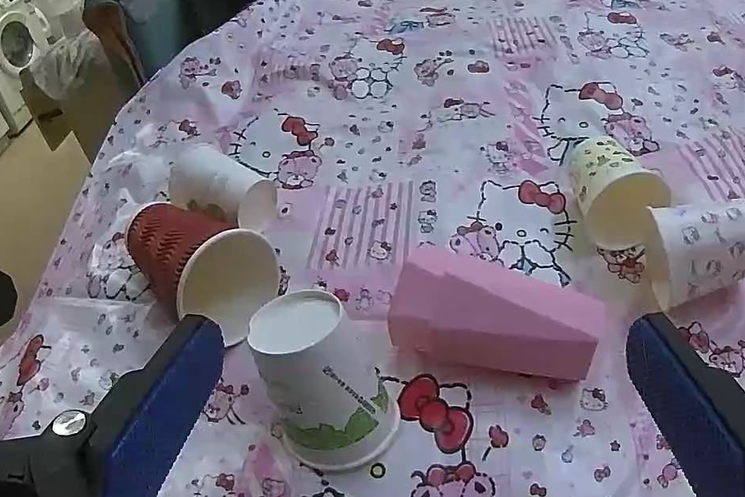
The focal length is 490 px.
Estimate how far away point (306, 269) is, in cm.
37.3
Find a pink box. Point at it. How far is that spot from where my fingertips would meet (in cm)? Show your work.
Where the fingertips would meet: pixel (427, 314), depth ≈ 12.9 cm
Pink box: pixel (454, 308), depth ≈ 26.7 cm
Ahead = object depth − fingertip depth = 26.7 − 12.9 = 13.8 cm
Right of the fingertips ≈ 1.6 cm
Down from the fingertips ≈ 3.6 cm
Distance = √(ahead² + right² + down²) = √(13.8² + 1.6² + 3.6²) = 14.4 cm
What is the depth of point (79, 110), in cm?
83.8
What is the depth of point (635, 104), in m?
0.473
